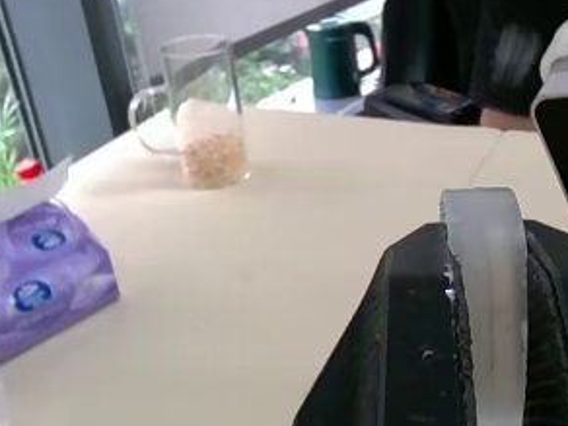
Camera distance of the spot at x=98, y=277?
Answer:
51.5 centimetres
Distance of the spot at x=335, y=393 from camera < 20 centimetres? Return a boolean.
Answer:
True
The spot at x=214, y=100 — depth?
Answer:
65.0 centimetres
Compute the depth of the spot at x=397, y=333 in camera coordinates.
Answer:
7.2 centimetres
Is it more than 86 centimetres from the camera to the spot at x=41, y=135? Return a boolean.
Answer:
True
